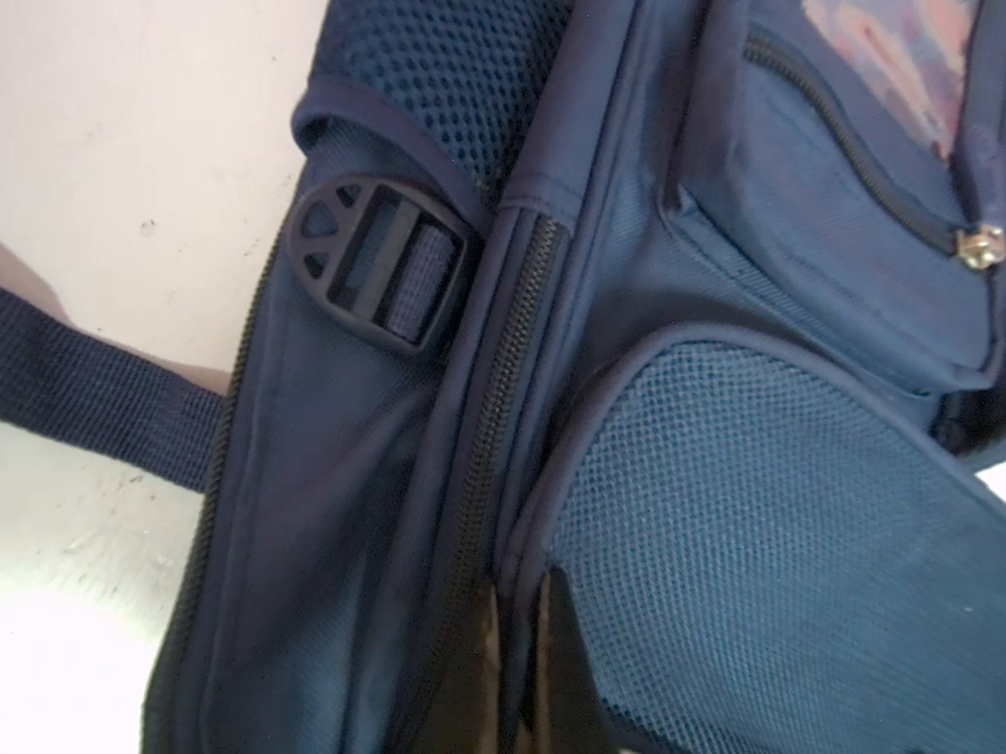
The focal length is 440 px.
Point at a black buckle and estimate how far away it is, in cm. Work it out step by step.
Position in the image: (367, 230)
Edge pixels: (339, 322), (416, 189)
Size in pixels = √((416 - 339)² + (322 - 189)²) = 154 px
True size ≈ 3.3 cm
Depth = focal length · true size / size in pixels = 440 · 3.3 / 154 = 9.4 cm
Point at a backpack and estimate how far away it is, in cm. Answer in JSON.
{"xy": [657, 344], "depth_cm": 10.3}
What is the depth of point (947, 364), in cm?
14.2
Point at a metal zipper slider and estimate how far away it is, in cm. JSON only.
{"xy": [981, 252], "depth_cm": 15.0}
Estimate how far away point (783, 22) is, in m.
0.12
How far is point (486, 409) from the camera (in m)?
0.09
